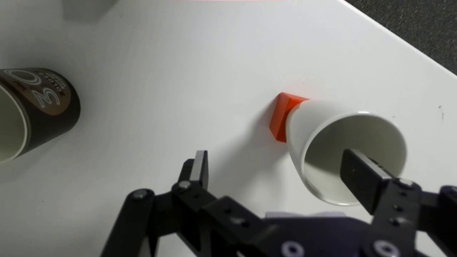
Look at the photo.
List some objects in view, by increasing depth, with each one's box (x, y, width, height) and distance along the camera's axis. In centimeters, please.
black paper cup: [0, 68, 81, 95]; 24.4 cm
orange block: [270, 92, 39, 50]; 27.1 cm
white cup: [286, 100, 121, 105]; 28.1 cm

